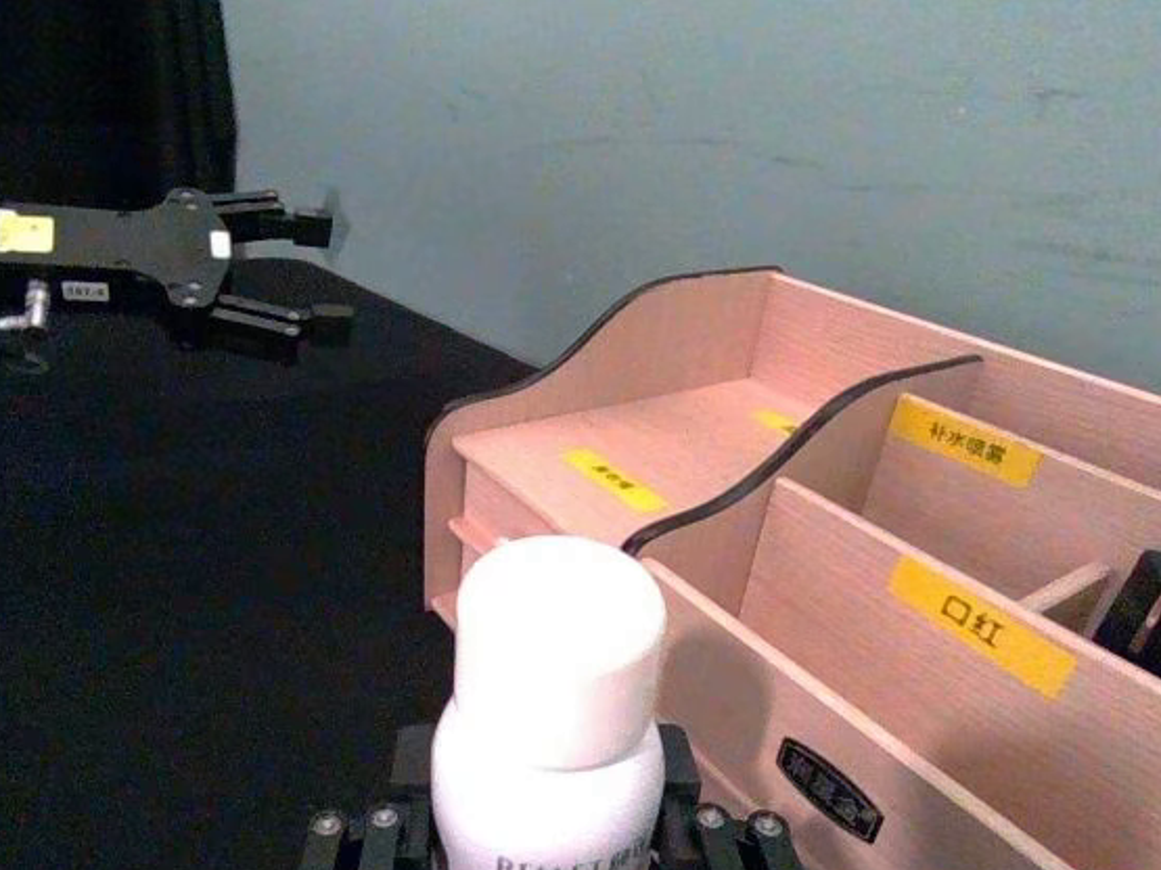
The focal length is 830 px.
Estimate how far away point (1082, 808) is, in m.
0.207
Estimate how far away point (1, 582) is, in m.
0.365
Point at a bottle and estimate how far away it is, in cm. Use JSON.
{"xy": [547, 772], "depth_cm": 12.6}
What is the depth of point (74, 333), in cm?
64.1
